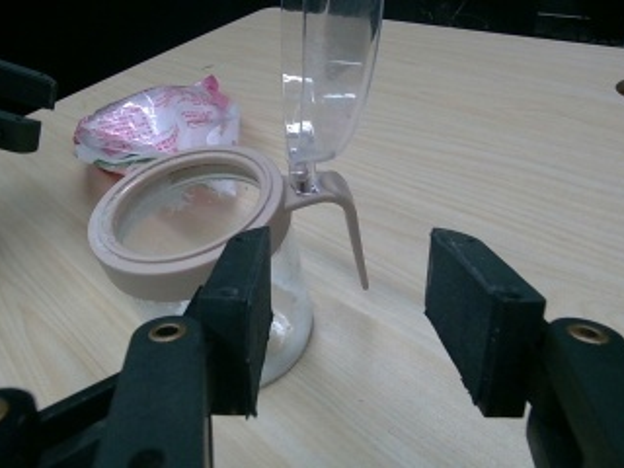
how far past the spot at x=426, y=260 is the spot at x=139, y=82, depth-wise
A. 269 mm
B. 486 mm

A.

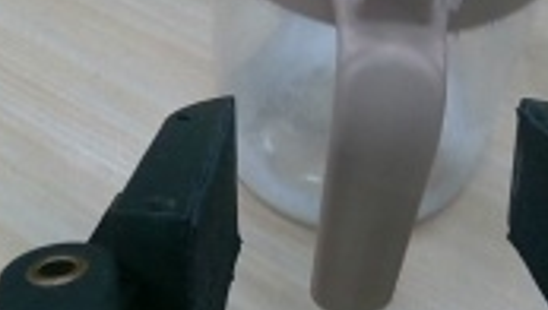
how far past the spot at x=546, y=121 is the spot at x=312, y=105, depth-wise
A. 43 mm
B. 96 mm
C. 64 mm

C.

